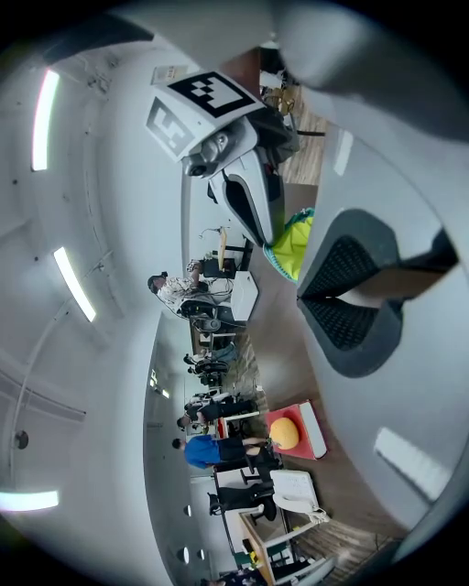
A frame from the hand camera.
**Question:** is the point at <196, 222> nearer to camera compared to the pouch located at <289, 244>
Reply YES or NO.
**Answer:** NO

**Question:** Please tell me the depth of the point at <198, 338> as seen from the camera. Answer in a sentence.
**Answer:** From the lens, the point at <198, 338> is about 15.5 ft away.

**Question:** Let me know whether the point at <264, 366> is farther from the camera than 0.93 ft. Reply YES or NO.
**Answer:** YES

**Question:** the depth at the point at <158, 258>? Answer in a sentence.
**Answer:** From the lens, the point at <158, 258> is about 9.5 ft away.

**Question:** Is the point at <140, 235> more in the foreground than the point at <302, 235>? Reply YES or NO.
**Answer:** NO

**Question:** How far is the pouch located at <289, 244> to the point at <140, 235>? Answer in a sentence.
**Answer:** In the real scene, the pouch located at <289, 244> and the point at <140, 235> are separated by 10.9 ft, point to point.

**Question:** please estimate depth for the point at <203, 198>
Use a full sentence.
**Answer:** The distance from the camera to the point at <203, 198> comes out to 7.7 ft.

